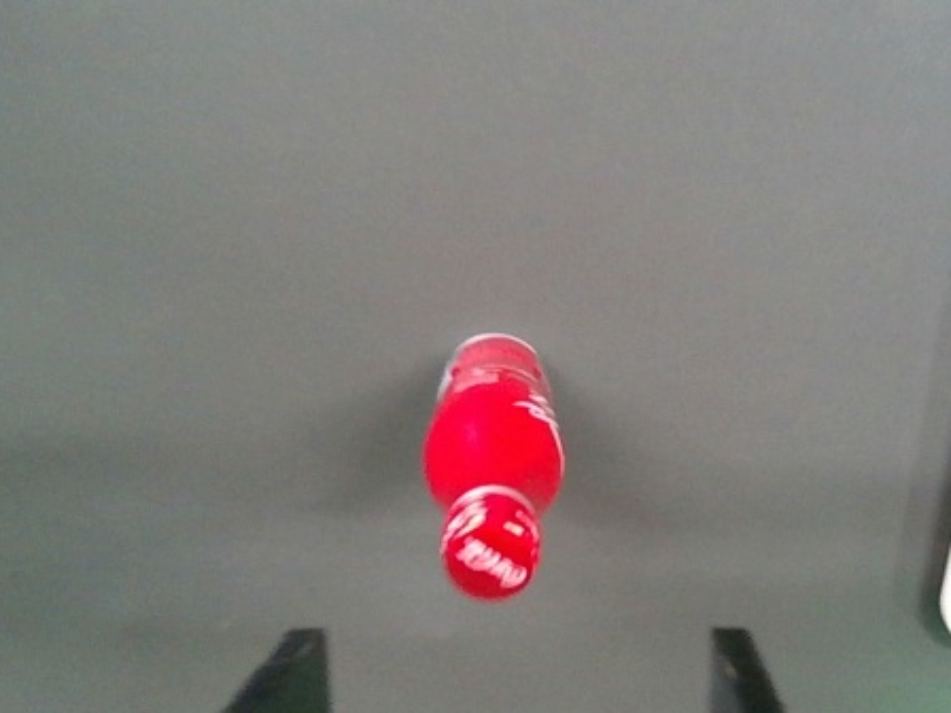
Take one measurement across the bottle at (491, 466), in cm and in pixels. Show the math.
Real span ≈ 4.8 cm
Edges: (425, 466), (563, 466)
Apparent span = 563 - 425 = 138 px
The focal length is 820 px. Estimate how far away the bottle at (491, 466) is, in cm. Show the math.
Distance = focal length * real span / apparent span = 820 * 4.8 / 138 = 28.5 cm
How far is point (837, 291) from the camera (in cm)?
41.2
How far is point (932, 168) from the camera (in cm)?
40.1
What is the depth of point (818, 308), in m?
0.413
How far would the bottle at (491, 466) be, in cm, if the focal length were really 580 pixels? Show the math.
Distance = focal length * real span / apparent span = 580 * 4.8 / 138 = 20.2 cm
